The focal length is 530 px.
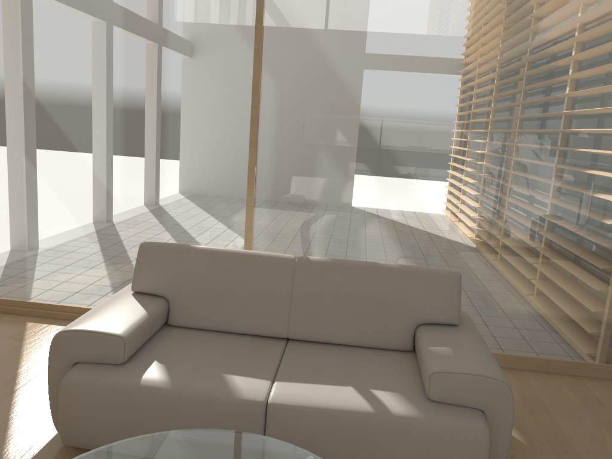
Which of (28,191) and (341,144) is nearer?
(341,144)

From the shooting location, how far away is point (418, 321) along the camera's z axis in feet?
9.00

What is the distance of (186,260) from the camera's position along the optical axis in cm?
289

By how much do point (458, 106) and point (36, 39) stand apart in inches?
113

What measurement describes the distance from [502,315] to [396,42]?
1.94 m

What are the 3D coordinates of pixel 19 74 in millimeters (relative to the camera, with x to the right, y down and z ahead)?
(-1988, -1076, 3677)

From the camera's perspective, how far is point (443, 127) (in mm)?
3424

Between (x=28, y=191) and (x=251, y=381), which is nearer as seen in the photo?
(x=251, y=381)

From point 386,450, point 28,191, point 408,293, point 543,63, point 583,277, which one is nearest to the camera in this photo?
point 386,450

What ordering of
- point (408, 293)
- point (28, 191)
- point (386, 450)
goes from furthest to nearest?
point (28, 191) > point (408, 293) > point (386, 450)

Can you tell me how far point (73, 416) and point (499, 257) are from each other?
2691 mm

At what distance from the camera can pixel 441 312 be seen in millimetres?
2734

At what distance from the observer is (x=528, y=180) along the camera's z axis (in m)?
3.43

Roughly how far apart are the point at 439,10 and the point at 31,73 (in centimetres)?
277

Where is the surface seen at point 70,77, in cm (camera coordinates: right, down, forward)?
(-162, -105, 364)

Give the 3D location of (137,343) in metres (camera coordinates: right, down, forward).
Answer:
(-0.79, 0.54, 2.49)

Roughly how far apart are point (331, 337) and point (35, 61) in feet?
9.13

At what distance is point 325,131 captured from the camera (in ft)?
11.5

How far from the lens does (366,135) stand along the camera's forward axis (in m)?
3.48

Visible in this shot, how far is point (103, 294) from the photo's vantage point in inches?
154

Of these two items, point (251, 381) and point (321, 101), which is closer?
point (251, 381)

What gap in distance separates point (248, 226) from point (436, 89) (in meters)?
1.54

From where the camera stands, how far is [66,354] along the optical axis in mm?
2400
